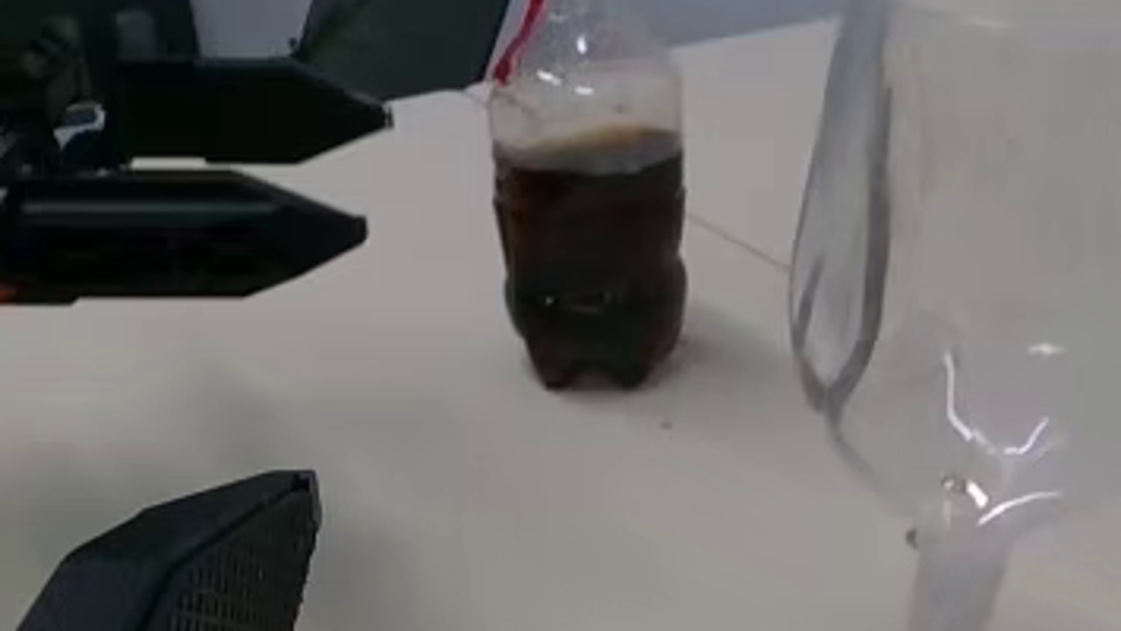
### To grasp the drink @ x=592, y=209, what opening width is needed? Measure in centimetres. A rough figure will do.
5 cm

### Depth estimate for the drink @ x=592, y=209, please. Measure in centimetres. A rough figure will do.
38 cm

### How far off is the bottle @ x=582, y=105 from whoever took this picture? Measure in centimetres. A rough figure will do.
37 cm

